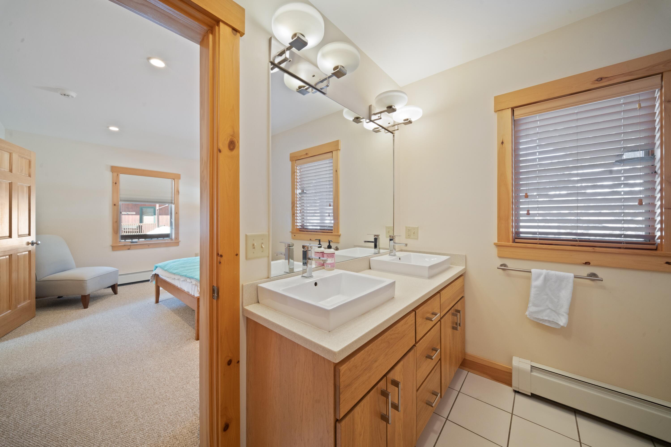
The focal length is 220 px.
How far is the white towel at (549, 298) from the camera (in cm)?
148.3
